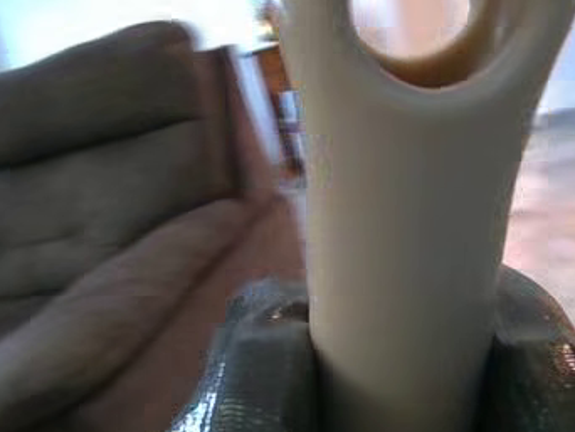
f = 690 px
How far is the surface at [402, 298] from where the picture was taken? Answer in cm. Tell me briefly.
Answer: The depth of the surface at [402, 298] is 6.7 cm.
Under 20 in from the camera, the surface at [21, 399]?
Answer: Nope.
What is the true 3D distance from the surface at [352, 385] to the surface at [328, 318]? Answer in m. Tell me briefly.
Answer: Going straight from the surface at [352, 385] to the surface at [328, 318] covers 0.008 m.
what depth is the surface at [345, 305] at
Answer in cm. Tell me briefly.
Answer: From the lens, the surface at [345, 305] is about 6.8 cm away.
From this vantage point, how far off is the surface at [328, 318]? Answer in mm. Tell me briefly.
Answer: Measured from the camera, the surface at [328, 318] is 69 mm away.
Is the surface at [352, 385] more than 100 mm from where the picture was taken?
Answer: Nope.
